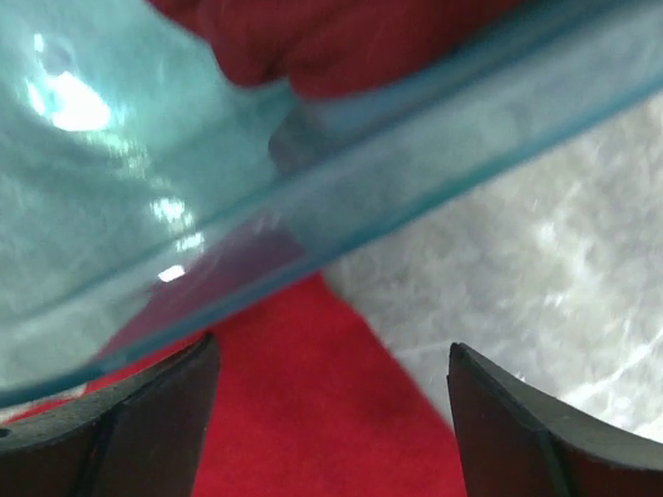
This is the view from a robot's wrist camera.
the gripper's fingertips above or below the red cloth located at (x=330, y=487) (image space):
above
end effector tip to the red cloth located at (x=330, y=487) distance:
7.8 cm
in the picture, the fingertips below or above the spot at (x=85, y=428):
above
